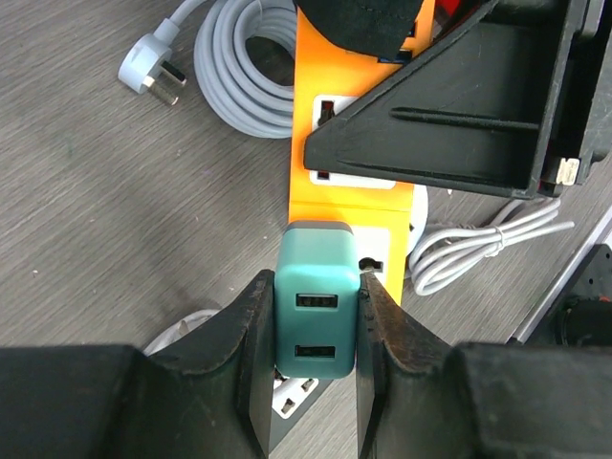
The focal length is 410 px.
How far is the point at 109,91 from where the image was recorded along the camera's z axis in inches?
11.07

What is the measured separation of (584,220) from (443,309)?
0.21 m

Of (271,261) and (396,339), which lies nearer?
(396,339)

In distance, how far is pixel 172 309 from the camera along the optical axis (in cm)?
28.4

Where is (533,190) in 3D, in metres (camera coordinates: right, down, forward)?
(0.075, -0.013, 0.134)

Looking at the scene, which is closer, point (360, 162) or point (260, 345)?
point (260, 345)

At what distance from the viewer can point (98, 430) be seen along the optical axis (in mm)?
35

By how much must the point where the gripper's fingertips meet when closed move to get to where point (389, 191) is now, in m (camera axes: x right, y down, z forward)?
(0.029, -0.033, 0.007)

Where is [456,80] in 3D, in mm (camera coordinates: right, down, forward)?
(52, -51, 140)

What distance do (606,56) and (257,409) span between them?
0.14 meters

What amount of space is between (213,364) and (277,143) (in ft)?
0.88

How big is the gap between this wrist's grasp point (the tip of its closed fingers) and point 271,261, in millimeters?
165

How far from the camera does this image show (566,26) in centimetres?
12.2

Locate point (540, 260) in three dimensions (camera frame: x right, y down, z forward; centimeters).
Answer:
(23.9, 3.2, 41.0)

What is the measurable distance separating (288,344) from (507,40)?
0.403 ft

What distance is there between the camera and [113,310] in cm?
27.1

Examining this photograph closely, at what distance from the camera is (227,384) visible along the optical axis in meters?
0.07

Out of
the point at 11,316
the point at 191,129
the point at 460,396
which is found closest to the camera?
the point at 460,396

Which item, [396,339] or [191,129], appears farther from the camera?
[191,129]

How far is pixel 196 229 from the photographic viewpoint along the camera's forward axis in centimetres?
29.4

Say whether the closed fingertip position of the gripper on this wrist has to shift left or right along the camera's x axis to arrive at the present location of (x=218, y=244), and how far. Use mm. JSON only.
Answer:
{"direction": "left", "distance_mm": 65}

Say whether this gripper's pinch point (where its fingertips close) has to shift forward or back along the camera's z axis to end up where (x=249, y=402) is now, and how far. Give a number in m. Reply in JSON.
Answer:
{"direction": "back", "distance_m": 0.064}

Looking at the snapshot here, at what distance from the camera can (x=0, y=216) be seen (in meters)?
0.25

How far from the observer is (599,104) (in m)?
0.13

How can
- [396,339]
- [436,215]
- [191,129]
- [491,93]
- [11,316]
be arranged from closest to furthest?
[396,339]
[491,93]
[11,316]
[191,129]
[436,215]

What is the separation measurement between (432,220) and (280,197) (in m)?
0.14

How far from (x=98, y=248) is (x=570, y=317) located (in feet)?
1.37
